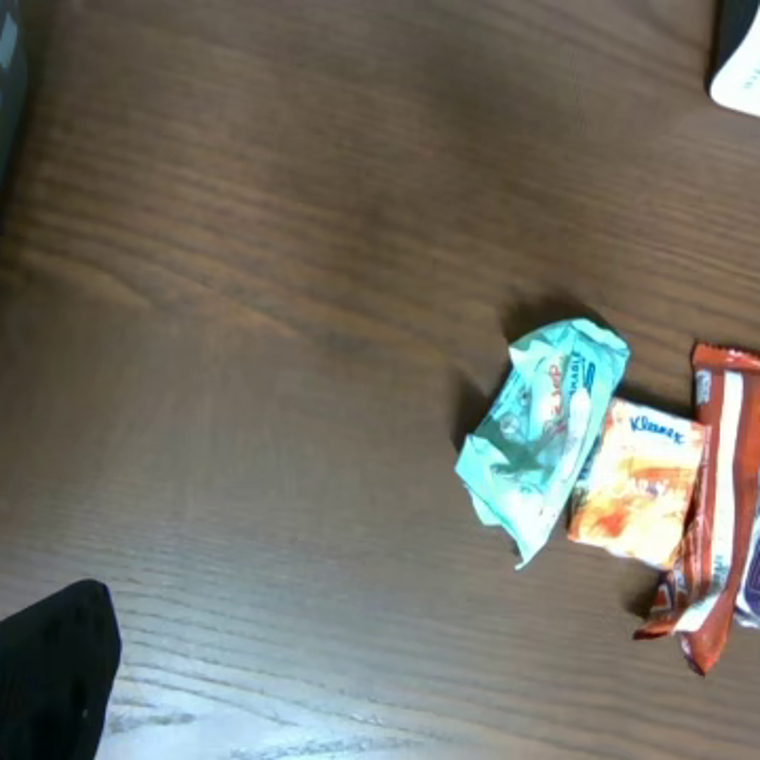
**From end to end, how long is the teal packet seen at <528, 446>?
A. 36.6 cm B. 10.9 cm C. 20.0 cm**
B

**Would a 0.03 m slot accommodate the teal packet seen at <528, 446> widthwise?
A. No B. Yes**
A

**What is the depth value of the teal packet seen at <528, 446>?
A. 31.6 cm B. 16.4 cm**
A

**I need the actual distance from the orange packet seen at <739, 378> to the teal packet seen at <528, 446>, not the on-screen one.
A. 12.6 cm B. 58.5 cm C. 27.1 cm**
A

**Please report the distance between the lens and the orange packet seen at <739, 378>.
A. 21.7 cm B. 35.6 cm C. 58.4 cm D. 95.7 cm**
B

